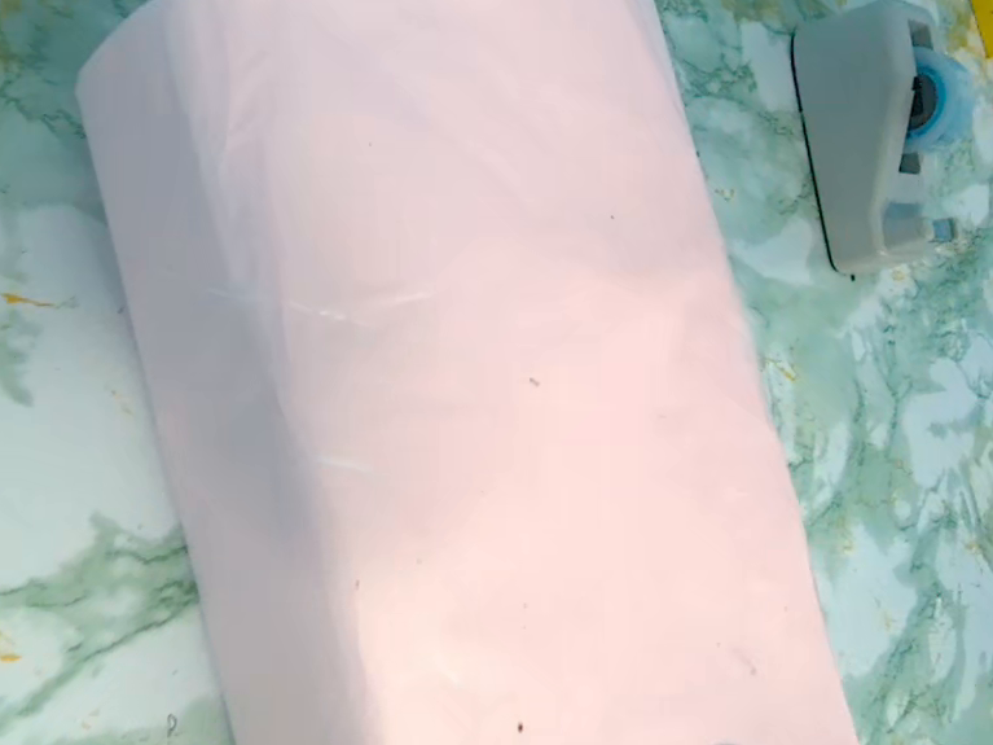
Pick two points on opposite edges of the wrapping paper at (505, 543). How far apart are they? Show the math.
Physical span ≈ 16.0 cm
Endpoints: (206, 618), (788, 473)
Apparent span = √((788 - 206)² + (618 - 473)²) = 600 px
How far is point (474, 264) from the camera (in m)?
0.197
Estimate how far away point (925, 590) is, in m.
0.441
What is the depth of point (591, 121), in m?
0.225
